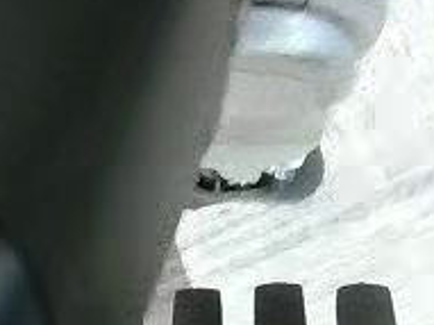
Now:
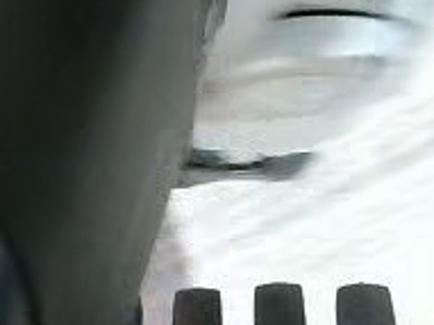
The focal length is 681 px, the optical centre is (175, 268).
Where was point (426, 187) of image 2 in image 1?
out of view
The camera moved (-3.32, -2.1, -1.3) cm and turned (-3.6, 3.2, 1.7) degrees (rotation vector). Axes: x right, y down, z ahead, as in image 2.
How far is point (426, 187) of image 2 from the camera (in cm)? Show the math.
In image 1: out of view, so can't triangulate
Estimated depth ~ 66.1 cm
